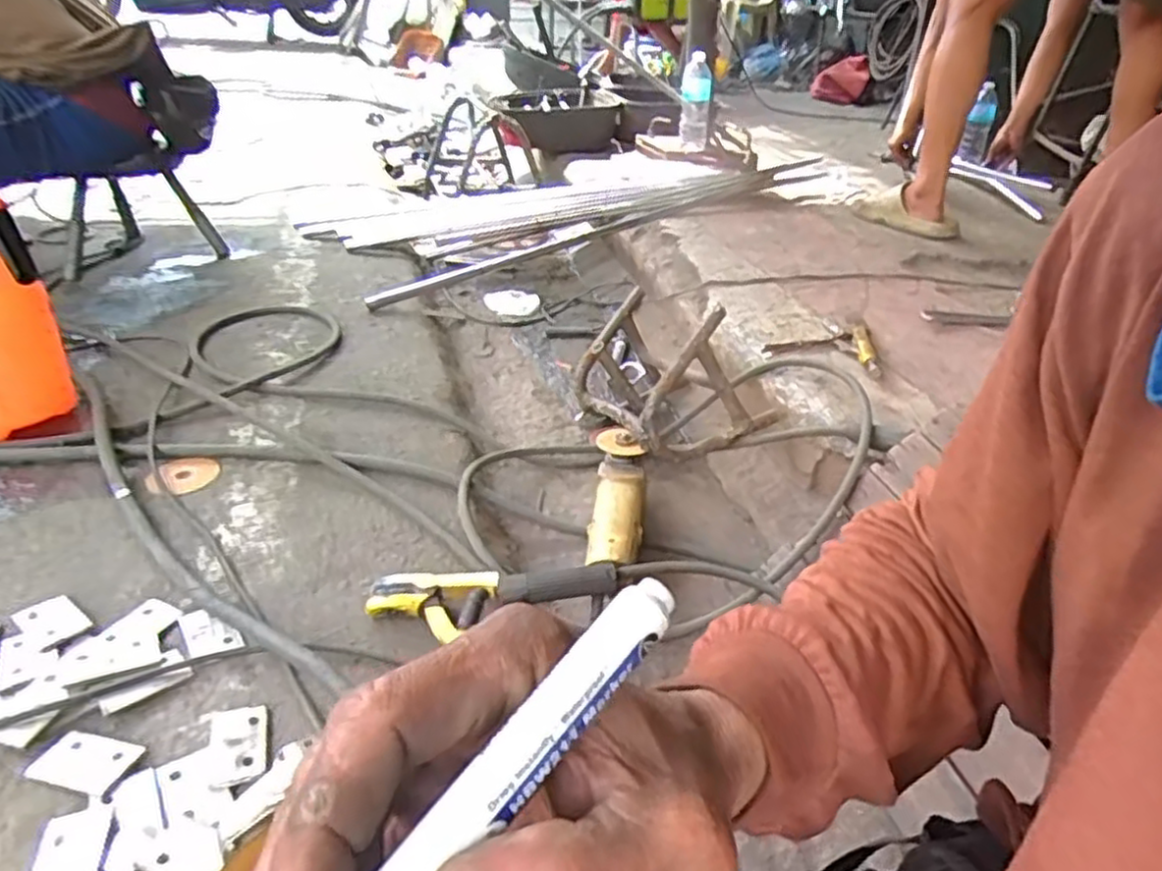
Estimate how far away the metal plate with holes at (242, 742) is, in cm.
58.6
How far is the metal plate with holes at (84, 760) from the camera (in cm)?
55.6
